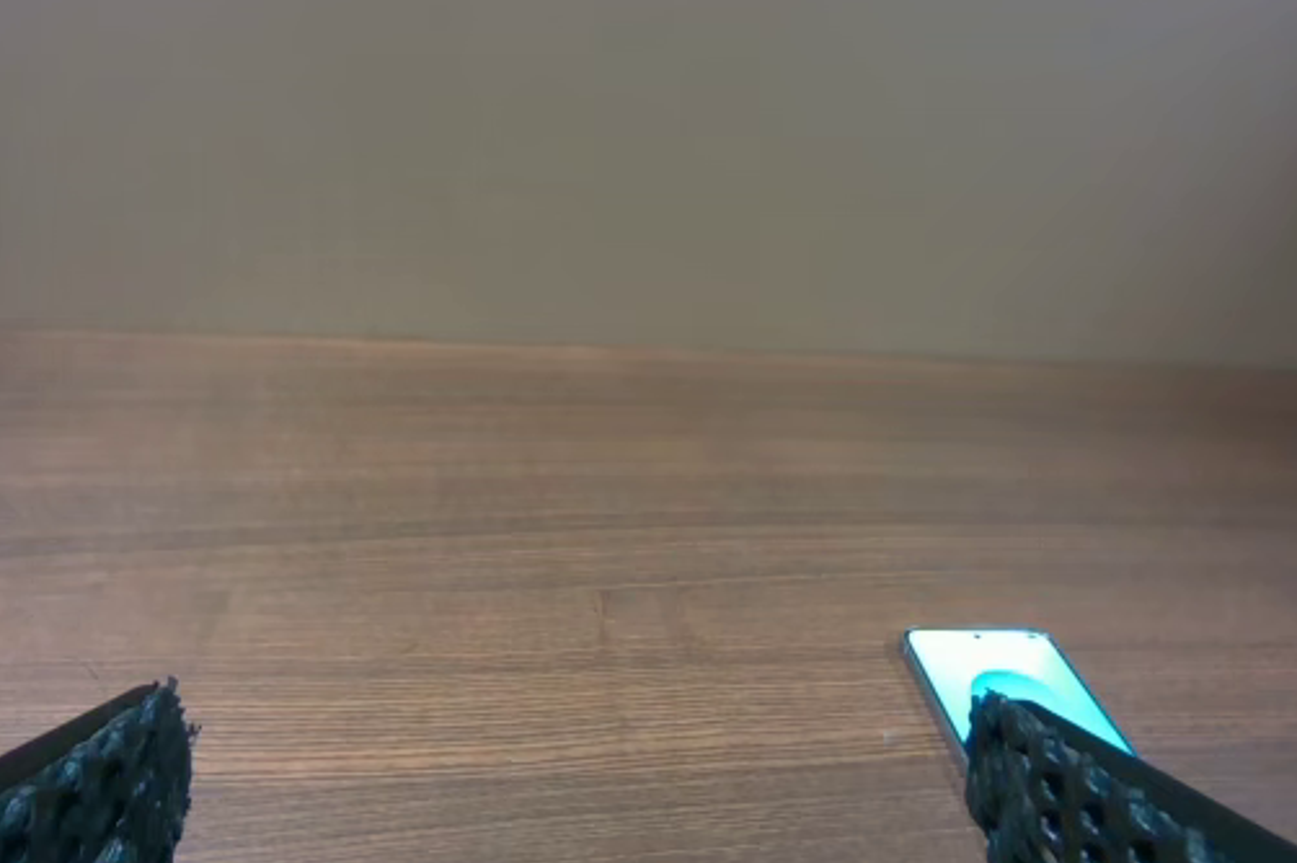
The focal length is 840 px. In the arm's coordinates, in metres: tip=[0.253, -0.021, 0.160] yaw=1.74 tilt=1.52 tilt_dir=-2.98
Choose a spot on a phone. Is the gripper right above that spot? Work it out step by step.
Phone: at (970, 660)
Going straight down, the gripper lands: below the image
Gap right in the image ~ 0.177 m
Gap up in the image ~ 0.201 m
Image right, in the arm's axes = (cos(yaw), sin(yaw)) = (cos(1.74), sin(1.74)) = (-0.168, 0.986)
Image up, in the arm's axes = (-sin(yaw), cos(yaw)) = (-0.986, -0.168)
Move = gap right * image right + gap up * image up = 0.177 * (-0.168, 0.986) + 0.201 * (-0.986, -0.168) = (-0.228, 0.141) m
Target = tip + move = (0.253, -0.021) + (-0.228, 0.141) = (0.025, 0.120) m
Length of the move = sqrt((-0.228)**2 + 0.141**2) = 0.268 m
Lined up (within 0.02 m)? 0.268 >= 0.02, so no
